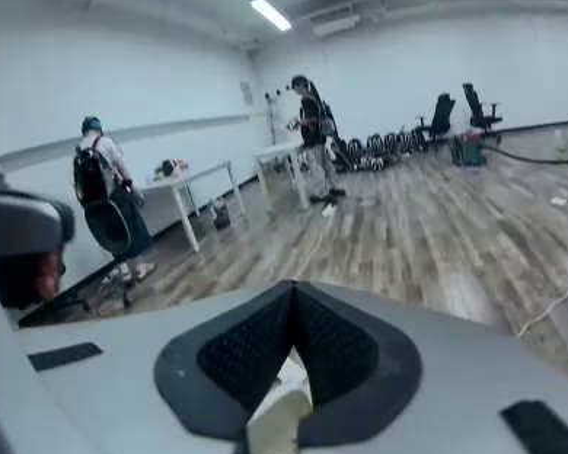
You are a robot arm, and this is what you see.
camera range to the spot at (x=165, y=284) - 6.0 ft
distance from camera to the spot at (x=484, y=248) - 3.8 ft
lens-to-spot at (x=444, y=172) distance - 7.9 ft
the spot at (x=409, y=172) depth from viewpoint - 9.1 ft
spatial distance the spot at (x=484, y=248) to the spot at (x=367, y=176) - 7.1 ft
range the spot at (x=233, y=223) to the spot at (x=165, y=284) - 3.9 ft
